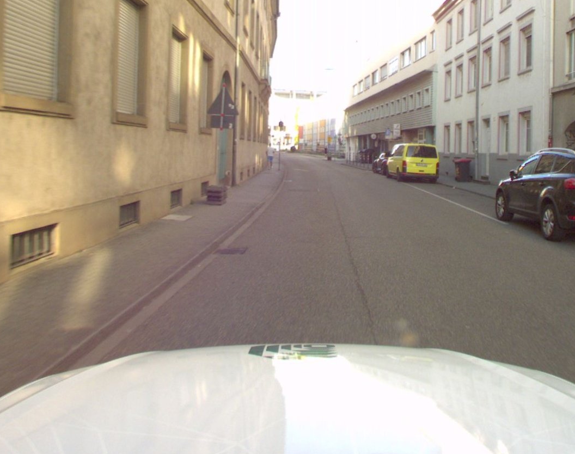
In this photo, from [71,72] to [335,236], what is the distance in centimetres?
501

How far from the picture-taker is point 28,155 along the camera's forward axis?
234 inches

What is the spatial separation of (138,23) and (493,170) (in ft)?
56.0

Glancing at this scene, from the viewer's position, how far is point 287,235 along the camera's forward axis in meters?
9.47

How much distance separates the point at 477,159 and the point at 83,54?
21229mm

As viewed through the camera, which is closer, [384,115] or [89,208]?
[89,208]

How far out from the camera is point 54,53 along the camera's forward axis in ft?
21.2

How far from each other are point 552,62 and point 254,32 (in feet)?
42.6

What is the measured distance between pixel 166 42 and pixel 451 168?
73.1 feet

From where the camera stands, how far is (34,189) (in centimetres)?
608

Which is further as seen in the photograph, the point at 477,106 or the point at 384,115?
the point at 384,115

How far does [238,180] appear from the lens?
1967 cm

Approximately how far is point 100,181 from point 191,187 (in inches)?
214

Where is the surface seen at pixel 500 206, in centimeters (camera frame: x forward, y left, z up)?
(1250, -498, 51)

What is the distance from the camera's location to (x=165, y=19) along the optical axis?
10.3 metres

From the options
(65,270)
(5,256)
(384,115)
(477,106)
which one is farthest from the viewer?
(384,115)

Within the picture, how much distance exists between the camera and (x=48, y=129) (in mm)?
6263

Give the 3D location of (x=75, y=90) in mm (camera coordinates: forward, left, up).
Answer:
(6756, 2802, 1772)

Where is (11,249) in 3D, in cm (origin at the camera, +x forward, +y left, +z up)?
(574, 297, -21)

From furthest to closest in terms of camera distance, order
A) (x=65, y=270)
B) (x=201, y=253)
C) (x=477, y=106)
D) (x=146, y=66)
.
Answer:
(x=477, y=106), (x=146, y=66), (x=201, y=253), (x=65, y=270)

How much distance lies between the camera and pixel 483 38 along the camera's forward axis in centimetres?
2331

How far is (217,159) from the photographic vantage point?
53.2 feet

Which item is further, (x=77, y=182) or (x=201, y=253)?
(x=201, y=253)
